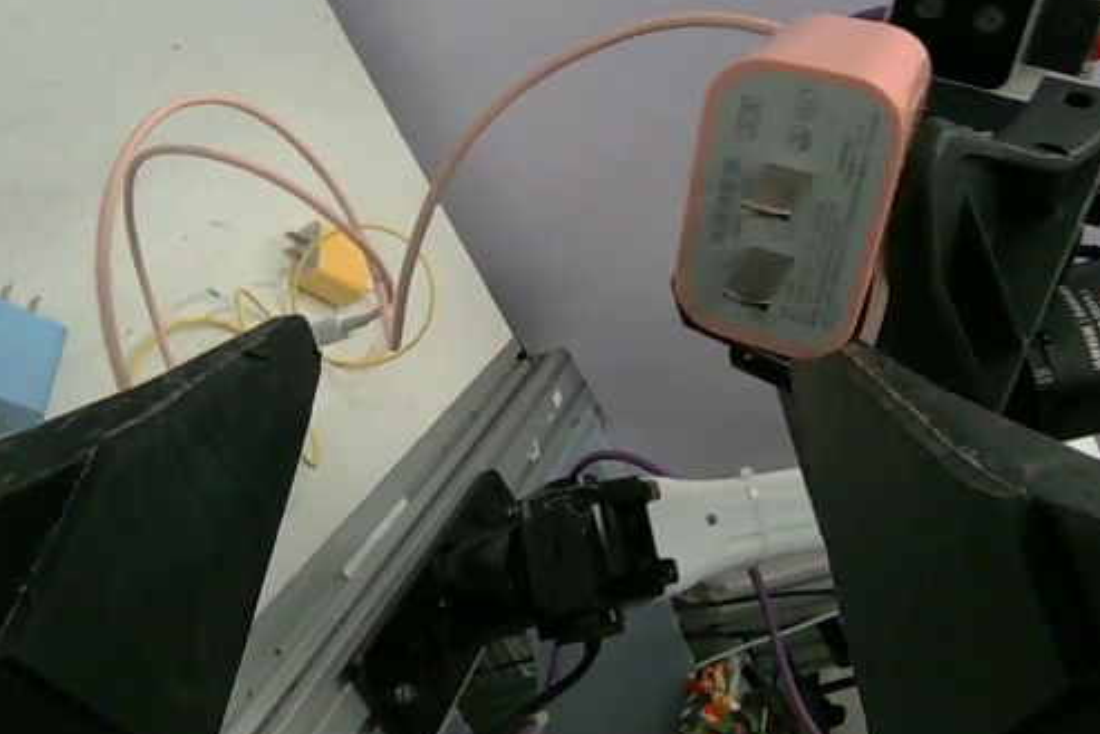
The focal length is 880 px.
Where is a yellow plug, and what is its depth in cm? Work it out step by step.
Position in the image: (333, 266)
Edges: (329, 226), (329, 304)
Apparent size = 304 - 226 = 78 px
Actual size ≈ 5.0 cm
Distance from the camera = focal length × actual size / apparent size = 880 × 5.0 / 78 = 56.4 cm
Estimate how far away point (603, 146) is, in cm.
74.6
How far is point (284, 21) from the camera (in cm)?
65.9
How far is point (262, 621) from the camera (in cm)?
44.0
